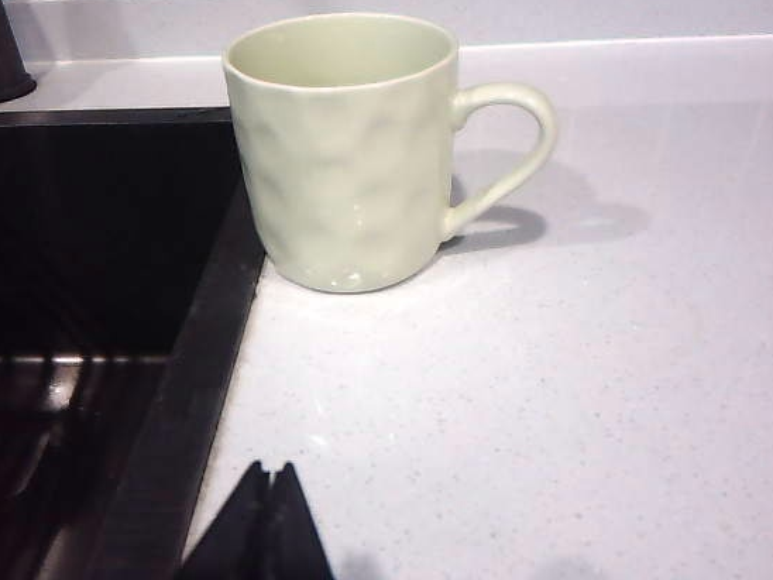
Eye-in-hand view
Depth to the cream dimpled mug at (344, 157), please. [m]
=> The cream dimpled mug at (344, 157) sits about 0.22 m away.
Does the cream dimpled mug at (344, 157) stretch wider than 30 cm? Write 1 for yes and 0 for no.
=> 0
